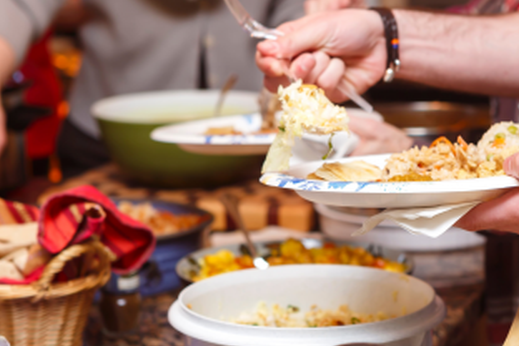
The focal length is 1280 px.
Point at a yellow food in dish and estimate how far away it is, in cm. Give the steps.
Position in the image: (295, 258)
Edge pixels: (197, 263), (401, 263)
Size in pixels = 401 − 197 = 204 px
Real size ≈ 26.3 cm
Depth = focal length × real size / size in pixels = 1280 × 26.3 / 204 = 165.0 cm
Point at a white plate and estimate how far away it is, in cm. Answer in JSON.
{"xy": [386, 188], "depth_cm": 115.3}
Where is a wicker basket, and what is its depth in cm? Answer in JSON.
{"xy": [27, 306], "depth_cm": 145.0}
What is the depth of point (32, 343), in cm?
147.4
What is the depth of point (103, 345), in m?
1.583
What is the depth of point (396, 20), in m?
1.631
